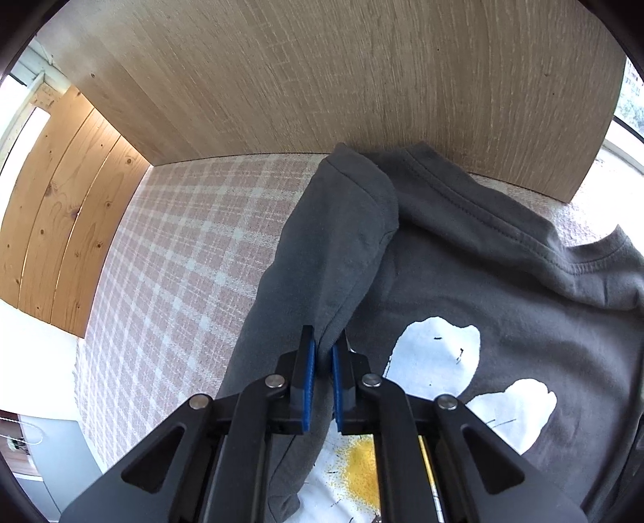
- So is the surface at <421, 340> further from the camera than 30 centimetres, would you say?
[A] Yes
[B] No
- [B]
